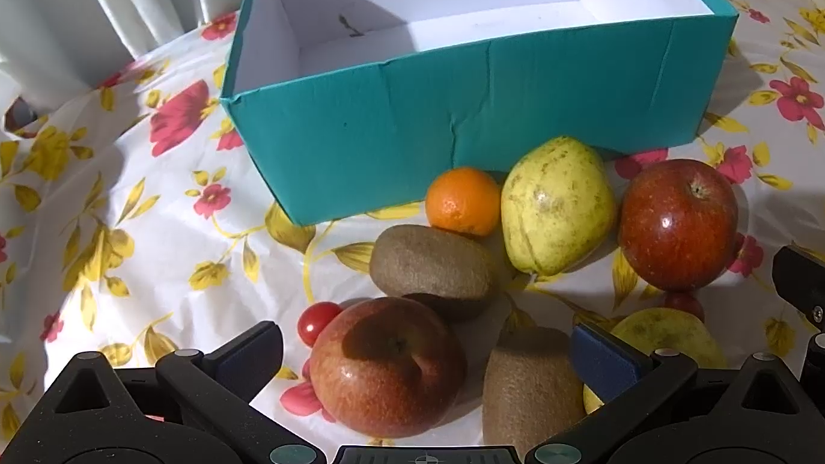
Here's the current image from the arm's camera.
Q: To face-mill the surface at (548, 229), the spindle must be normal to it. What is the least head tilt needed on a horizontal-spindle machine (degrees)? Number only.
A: 41
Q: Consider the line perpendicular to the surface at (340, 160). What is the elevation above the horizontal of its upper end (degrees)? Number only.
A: 0
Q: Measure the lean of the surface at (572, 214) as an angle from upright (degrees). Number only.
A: 50
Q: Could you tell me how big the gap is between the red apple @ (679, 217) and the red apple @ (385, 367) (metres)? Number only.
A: 0.10
